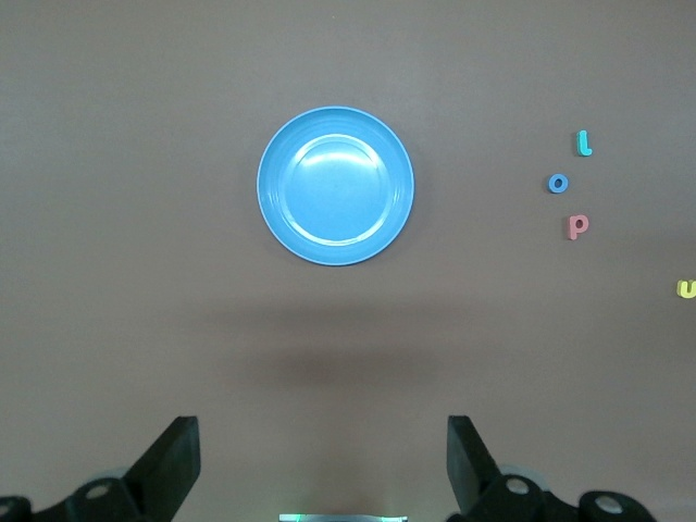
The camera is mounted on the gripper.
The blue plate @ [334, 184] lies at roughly 54.6 centimeters from the camera.
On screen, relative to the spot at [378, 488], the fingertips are higher.
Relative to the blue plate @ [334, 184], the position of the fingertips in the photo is lower.
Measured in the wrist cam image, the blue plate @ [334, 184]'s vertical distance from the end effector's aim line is 13.3 centimeters up.
